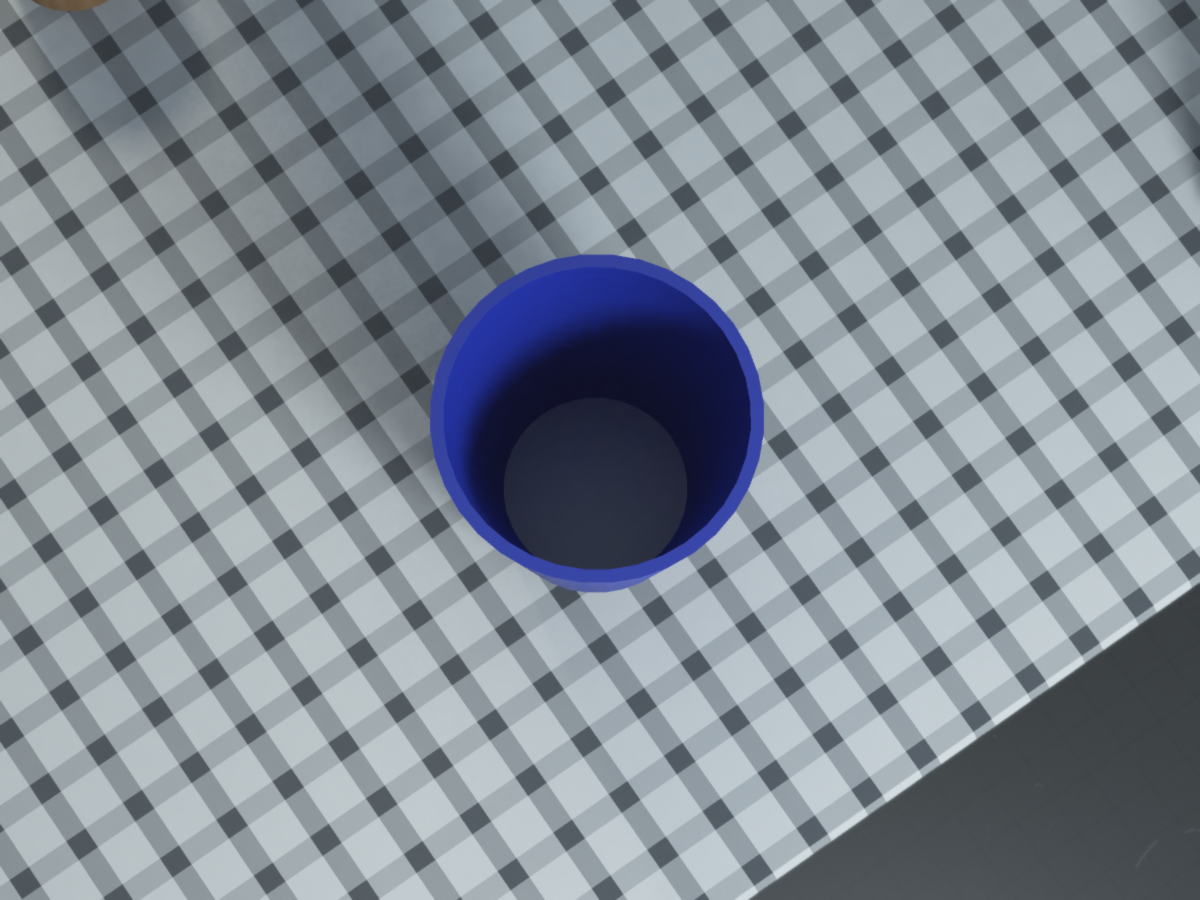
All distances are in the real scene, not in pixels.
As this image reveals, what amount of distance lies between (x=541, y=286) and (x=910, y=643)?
5.97 inches

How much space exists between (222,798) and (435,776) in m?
0.054

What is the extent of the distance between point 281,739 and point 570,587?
0.086 metres

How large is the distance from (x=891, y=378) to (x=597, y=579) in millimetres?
144

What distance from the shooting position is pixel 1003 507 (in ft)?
2.785

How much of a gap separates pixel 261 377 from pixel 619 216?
101 millimetres

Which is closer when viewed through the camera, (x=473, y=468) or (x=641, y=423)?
(x=473, y=468)

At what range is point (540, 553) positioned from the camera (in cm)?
84.2

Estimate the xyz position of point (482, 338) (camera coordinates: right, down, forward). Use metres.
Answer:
(-0.027, -0.025, 0.762)

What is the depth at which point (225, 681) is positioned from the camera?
2.757ft

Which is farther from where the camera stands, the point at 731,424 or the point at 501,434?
the point at 501,434

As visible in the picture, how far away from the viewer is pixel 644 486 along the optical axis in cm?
84.5

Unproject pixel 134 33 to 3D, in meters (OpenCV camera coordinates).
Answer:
(-0.121, -0.109, 0.869)

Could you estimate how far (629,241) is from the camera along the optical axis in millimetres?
860

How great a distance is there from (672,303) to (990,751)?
39.30 inches

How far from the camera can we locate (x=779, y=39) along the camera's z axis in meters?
0.870

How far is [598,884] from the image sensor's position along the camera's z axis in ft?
2.730

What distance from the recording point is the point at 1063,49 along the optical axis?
870mm

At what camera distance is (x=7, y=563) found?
845 mm

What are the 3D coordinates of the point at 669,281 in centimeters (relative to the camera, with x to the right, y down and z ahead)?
(1.6, -3.8, 75.3)
